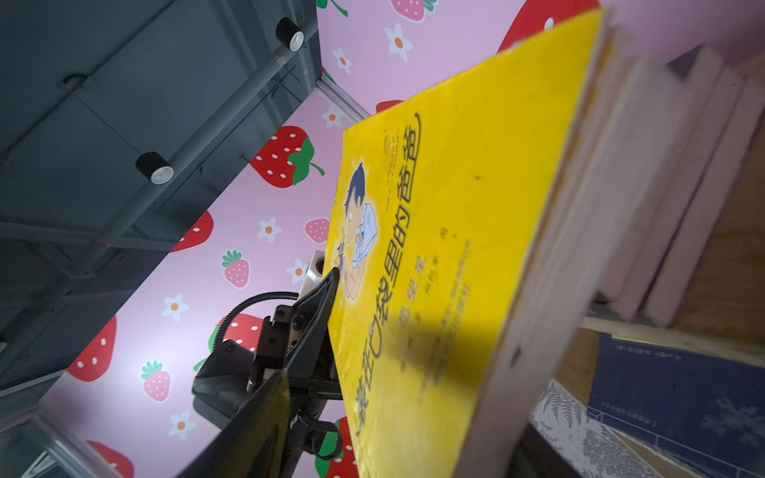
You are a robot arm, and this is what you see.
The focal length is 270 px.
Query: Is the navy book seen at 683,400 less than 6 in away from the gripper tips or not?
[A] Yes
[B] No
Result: [B]
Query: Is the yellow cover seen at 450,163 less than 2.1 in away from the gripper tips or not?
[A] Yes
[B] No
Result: [B]
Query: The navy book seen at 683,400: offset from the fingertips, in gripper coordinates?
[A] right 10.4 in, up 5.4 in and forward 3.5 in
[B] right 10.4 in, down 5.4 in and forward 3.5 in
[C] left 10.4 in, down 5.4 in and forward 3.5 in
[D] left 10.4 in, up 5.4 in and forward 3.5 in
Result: [B]
